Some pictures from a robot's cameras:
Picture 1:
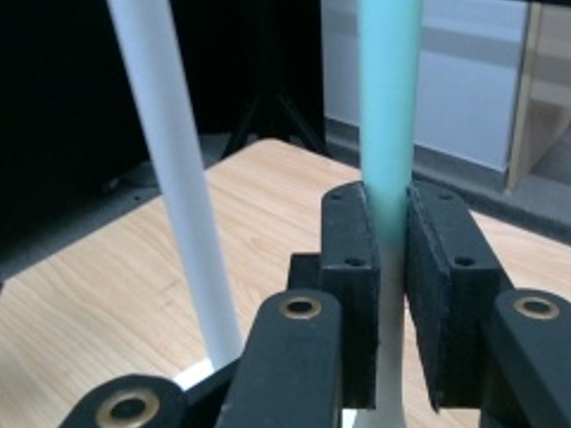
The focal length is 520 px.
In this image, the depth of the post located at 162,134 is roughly 20 cm.
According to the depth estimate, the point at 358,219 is 9 cm from the camera.
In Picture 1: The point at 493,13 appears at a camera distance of 132 cm.
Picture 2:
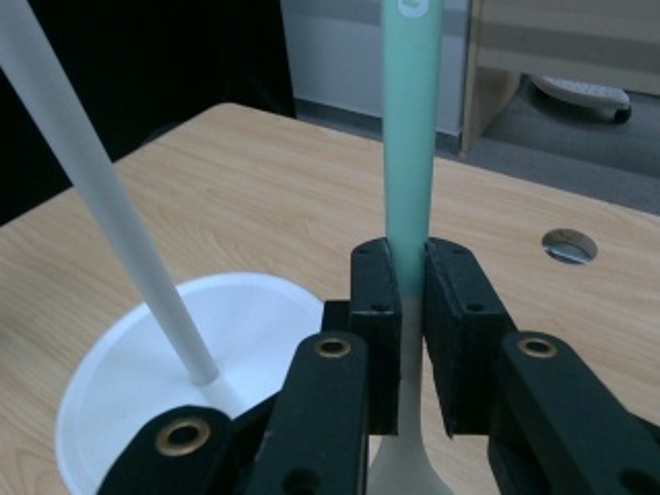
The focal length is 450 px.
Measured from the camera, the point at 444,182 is 50 cm away.
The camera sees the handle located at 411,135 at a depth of 9 cm.
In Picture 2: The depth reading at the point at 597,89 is 155 cm.
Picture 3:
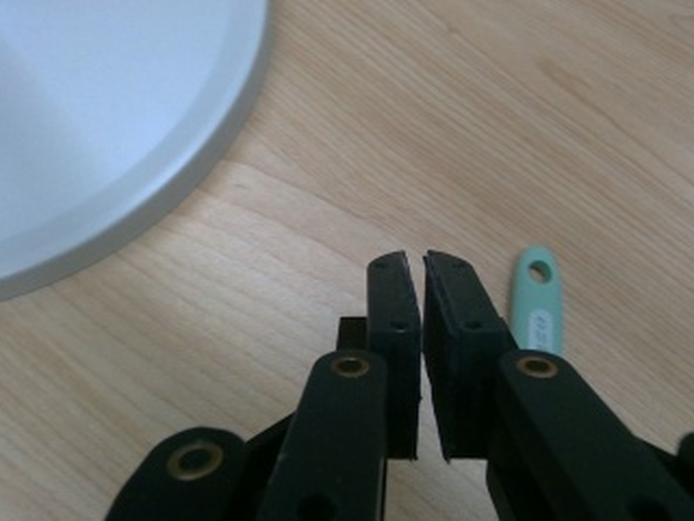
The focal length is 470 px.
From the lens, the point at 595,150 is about 16 cm away.
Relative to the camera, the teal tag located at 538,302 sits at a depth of 14 cm.
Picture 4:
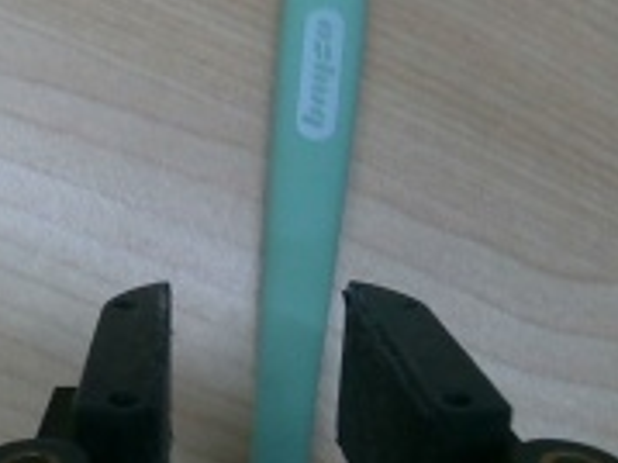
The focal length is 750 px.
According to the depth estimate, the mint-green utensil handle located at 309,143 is 14 cm from the camera.
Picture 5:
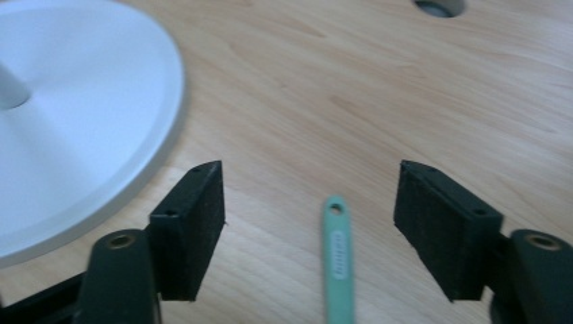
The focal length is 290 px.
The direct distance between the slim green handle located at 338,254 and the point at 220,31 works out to 19 cm.
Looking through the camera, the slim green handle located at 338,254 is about 15 cm away.
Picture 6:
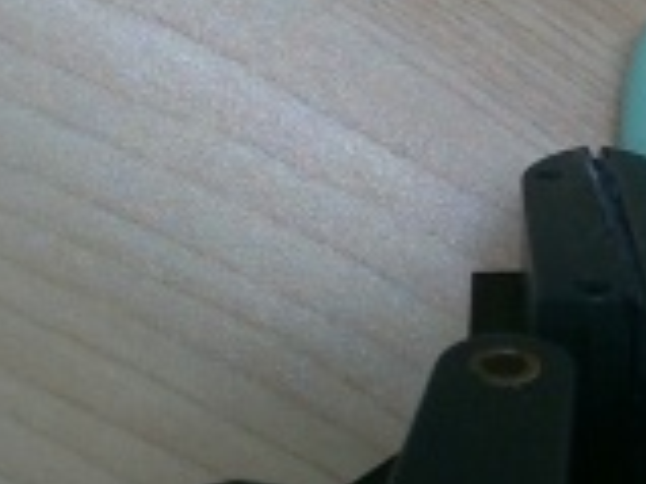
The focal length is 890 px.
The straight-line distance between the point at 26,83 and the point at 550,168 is 7 cm.
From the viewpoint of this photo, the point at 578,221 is 8 cm away.
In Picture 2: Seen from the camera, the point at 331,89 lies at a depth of 178 cm.
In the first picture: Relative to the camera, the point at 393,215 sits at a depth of 10 cm.
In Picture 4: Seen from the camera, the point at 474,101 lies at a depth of 15 cm.
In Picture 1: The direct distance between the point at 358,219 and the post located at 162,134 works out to 13 cm.
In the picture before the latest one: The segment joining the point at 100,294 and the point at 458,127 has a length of 22 cm.
